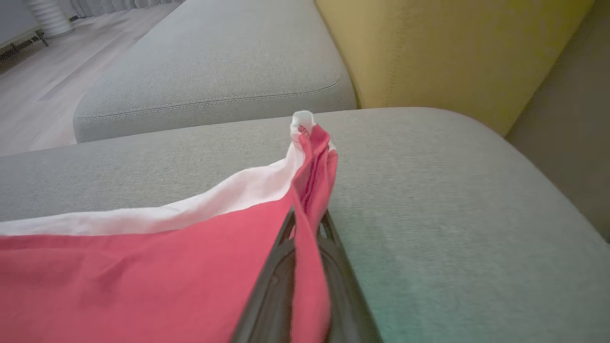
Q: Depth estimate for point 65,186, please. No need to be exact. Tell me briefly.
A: Measured from the camera, point 65,186 is 0.22 meters away.
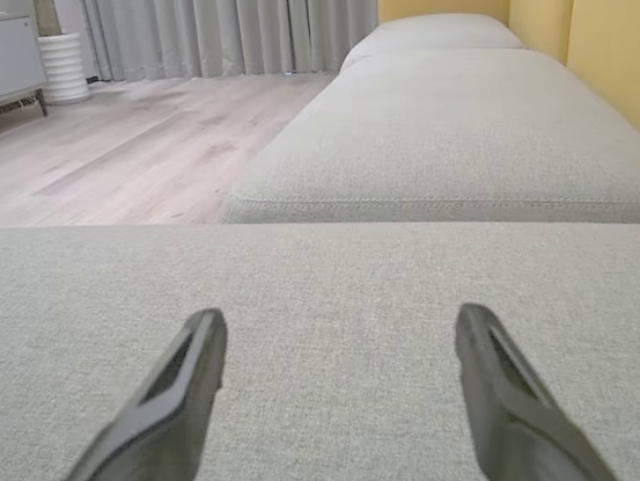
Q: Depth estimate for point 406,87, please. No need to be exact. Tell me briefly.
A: Measured from the camera, point 406,87 is 1.02 meters away.
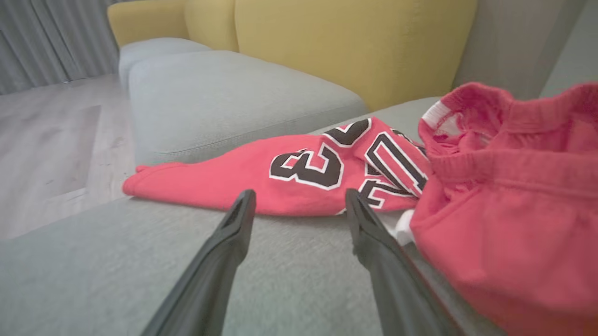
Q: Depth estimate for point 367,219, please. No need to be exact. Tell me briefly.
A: Measured from the camera, point 367,219 is 0.09 meters away.
